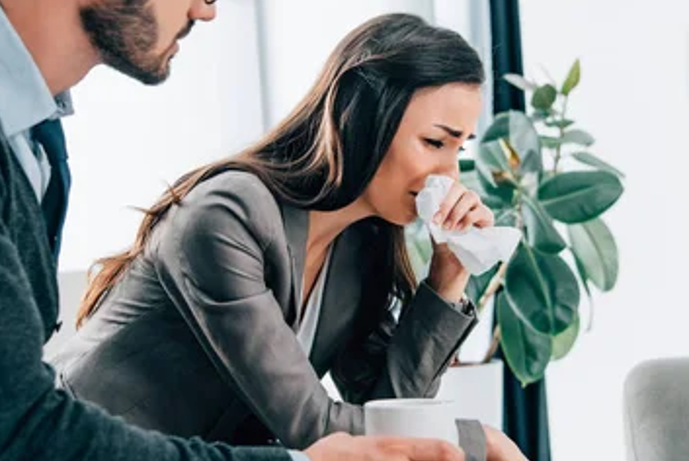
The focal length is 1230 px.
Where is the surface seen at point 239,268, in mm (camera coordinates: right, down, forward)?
(-131, 47, 1530)

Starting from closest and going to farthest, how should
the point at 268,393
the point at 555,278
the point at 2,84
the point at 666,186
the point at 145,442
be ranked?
the point at 145,442, the point at 2,84, the point at 268,393, the point at 555,278, the point at 666,186

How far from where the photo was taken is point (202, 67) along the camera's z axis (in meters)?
3.18

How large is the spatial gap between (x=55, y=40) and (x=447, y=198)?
740mm

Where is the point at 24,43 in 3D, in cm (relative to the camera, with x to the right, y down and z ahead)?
(-28, -16, 110)

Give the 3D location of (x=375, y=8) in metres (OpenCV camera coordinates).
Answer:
(0.09, -0.66, 3.67)

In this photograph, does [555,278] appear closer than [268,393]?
No

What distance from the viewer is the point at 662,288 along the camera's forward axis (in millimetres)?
3765

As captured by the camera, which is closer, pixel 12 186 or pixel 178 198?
pixel 12 186

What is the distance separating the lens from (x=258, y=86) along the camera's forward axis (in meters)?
3.35

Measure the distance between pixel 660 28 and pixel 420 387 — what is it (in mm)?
2379

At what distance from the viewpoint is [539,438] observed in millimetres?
3839

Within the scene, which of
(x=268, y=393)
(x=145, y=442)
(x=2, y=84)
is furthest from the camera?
(x=268, y=393)

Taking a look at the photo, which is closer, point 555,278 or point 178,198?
point 178,198

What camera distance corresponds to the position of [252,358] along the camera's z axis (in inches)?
58.8

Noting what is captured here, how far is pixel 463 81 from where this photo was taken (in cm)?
175

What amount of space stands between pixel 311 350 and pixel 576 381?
89.7 inches

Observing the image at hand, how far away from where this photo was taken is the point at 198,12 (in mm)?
1209

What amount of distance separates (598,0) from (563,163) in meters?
0.52

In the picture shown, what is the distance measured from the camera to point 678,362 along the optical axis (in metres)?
2.13

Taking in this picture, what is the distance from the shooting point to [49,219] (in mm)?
1213

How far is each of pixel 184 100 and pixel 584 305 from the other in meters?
1.55

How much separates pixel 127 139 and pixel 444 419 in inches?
74.9
